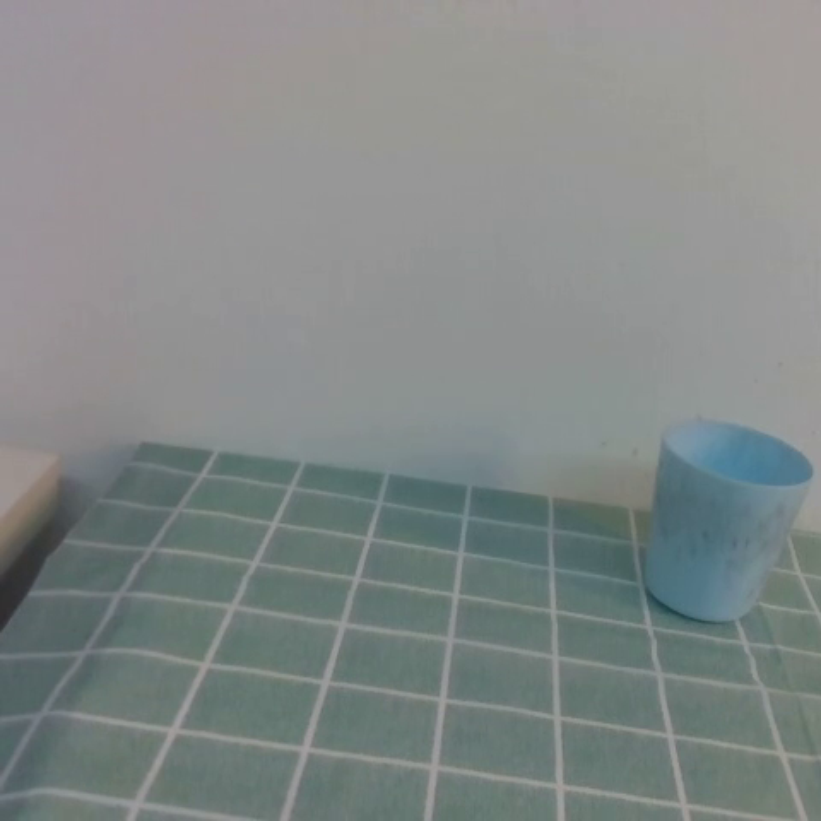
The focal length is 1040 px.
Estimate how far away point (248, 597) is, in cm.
47.4
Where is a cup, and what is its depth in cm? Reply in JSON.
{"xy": [731, 519], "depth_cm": 50.0}
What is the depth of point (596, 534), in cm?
59.9
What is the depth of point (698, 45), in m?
0.521
